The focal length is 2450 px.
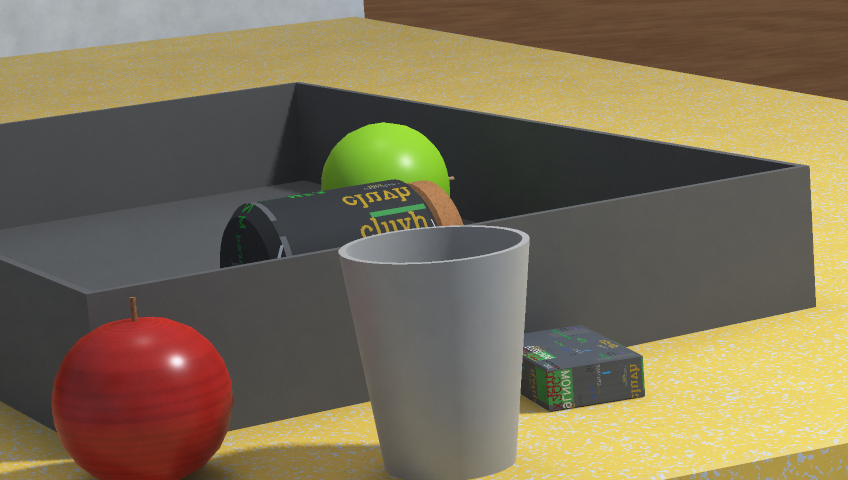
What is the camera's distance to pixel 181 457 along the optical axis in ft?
3.34

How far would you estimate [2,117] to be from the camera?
230.9 centimetres

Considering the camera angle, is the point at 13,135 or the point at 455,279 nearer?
the point at 455,279

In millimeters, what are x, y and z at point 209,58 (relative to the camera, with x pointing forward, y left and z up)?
(2677, 235, 199)

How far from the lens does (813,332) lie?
4.019 ft

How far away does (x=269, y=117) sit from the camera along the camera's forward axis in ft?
5.82

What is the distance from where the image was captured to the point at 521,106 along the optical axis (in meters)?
2.11

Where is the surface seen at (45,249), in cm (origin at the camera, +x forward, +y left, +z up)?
(159.6, 24.7, -0.6)

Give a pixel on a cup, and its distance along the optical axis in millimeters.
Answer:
(441, 345), 998 millimeters

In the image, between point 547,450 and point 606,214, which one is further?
point 606,214

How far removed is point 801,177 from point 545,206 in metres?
0.26

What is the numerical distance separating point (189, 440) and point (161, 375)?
0.03 meters

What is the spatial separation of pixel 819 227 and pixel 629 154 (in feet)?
0.51

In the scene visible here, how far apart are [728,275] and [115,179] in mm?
603

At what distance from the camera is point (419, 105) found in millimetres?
1618

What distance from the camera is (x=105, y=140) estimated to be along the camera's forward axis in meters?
1.71

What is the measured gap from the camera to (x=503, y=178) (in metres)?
1.54

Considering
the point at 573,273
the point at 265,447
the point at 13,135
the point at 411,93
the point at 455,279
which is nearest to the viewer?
the point at 455,279
